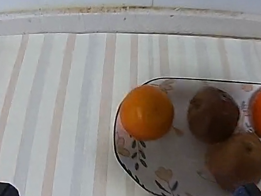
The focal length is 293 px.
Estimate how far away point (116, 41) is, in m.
0.451
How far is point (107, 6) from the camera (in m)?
0.428
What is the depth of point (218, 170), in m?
0.303
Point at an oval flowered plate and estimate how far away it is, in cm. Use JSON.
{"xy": [152, 175], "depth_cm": 33.1}
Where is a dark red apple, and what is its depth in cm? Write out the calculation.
Location: (212, 113)
Opposite edges: (193, 134), (231, 97)
Span in pixels = sqrt((231 - 193)^2 + (134 - 97)^2) = 53 px
Actual span ≈ 6.1 cm
Depth = focal length * actual span / span in pixels = 293 * 6.1 / 53 = 33.7 cm
